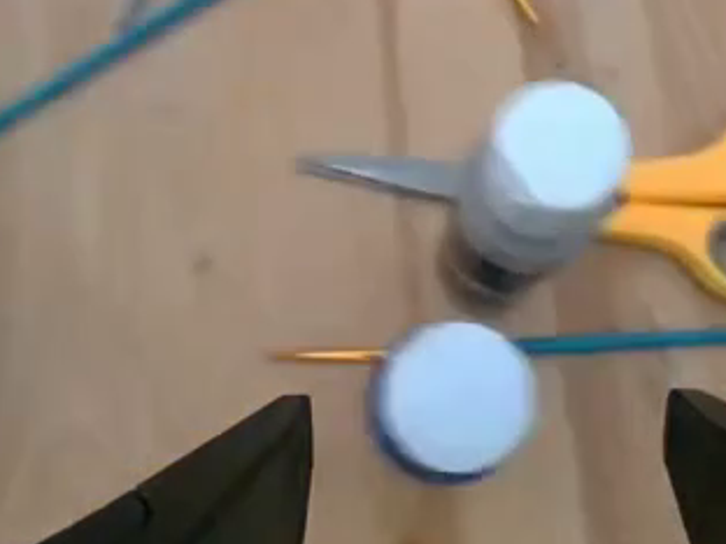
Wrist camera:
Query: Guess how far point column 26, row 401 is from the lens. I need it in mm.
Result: 232 mm
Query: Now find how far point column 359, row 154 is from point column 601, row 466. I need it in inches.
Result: 4.9 in
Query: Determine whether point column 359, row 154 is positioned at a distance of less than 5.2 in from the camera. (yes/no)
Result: no
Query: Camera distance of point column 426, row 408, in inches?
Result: 5.3 in
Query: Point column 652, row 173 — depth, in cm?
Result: 23.6 cm
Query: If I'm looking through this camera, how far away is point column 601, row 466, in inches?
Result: 8.8 in
